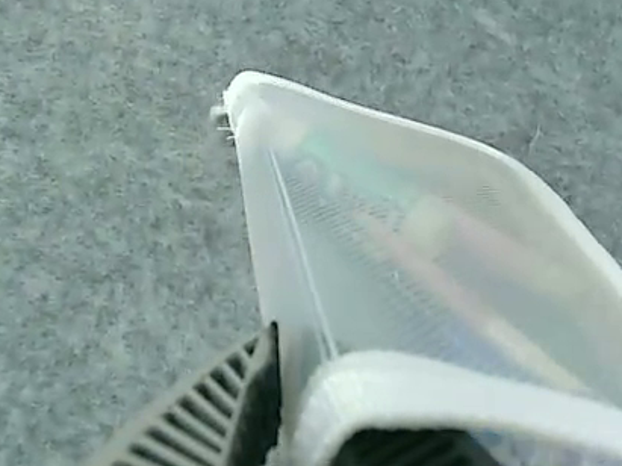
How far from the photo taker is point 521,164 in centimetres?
28.8

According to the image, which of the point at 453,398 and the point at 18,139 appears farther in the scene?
the point at 18,139

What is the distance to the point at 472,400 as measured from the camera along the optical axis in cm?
11.0

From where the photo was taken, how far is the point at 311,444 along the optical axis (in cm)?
11.1

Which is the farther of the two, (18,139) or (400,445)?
(18,139)

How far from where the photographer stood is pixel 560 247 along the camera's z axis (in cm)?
25.4

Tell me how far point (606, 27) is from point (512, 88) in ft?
0.197

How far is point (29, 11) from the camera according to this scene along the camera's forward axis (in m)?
0.285

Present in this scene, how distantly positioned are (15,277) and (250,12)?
0.142m

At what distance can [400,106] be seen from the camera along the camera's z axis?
11.42 inches

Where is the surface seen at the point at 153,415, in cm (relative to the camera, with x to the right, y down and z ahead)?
(-2.4, 2.8, 10.6)

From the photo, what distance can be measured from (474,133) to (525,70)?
0.042 m

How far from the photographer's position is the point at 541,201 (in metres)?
0.274

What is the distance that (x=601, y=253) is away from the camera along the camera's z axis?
0.874ft

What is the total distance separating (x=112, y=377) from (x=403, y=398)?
161mm

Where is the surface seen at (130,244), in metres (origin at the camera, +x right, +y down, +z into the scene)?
(-0.066, 0.004, 0.257)

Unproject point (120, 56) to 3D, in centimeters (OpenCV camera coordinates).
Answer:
(-7.5, -7.0, 28.2)

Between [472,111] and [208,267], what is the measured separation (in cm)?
13.1

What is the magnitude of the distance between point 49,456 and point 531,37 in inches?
10.26

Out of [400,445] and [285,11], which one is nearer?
[400,445]

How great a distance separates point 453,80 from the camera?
0.297 meters
